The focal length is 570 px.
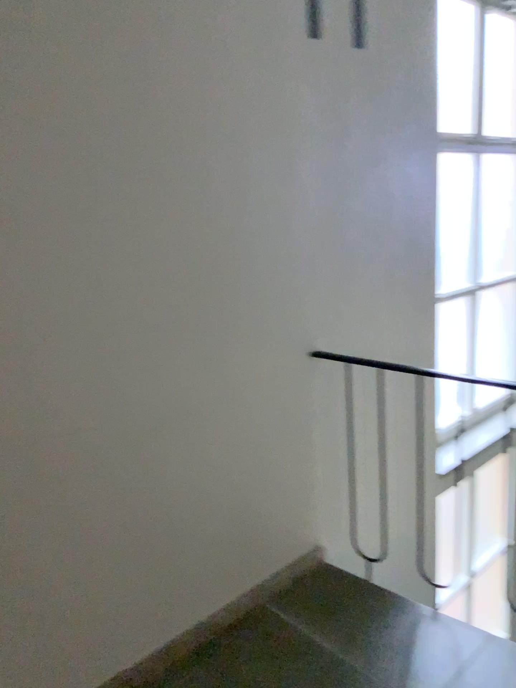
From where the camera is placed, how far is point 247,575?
2180 millimetres

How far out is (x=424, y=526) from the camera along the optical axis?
9.91 ft

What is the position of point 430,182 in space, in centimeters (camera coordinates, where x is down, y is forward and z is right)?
(-73, 270, 82)

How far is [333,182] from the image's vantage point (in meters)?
2.24

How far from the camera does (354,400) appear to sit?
253 cm

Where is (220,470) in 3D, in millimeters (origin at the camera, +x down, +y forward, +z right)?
(476, 2025, -130)

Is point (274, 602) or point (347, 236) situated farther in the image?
point (347, 236)

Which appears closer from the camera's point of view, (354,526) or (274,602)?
(274,602)

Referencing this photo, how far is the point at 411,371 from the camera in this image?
2.79m

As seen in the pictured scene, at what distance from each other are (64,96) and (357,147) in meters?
1.24

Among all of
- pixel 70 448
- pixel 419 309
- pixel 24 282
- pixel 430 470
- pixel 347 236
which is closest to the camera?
pixel 24 282

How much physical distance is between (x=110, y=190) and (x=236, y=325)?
64 centimetres

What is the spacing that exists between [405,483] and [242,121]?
195 centimetres

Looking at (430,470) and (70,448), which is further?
(430,470)

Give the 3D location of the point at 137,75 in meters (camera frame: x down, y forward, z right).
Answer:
(-0.74, 1.61, -0.34)

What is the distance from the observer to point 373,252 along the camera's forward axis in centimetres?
248

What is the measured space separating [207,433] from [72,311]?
2.14 feet

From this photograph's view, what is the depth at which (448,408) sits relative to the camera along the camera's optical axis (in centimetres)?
366

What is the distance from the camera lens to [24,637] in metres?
1.59

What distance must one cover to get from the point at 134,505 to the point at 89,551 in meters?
0.18

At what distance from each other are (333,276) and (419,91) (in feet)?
3.22

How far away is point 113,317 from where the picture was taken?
5.44 feet

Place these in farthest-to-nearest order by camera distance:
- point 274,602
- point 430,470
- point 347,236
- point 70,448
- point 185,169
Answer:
1. point 430,470
2. point 347,236
3. point 274,602
4. point 185,169
5. point 70,448
